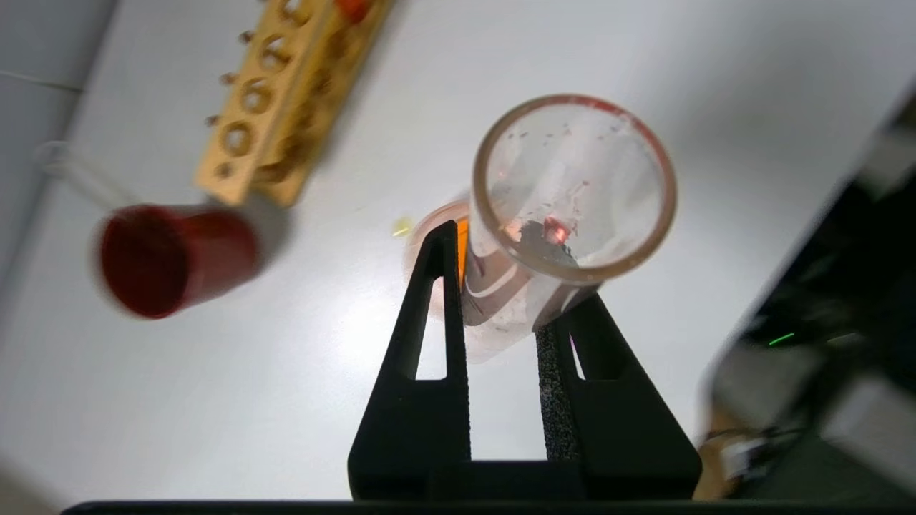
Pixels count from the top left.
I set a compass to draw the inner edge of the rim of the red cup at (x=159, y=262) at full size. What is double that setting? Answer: 0.074 m
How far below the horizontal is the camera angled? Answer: 79°
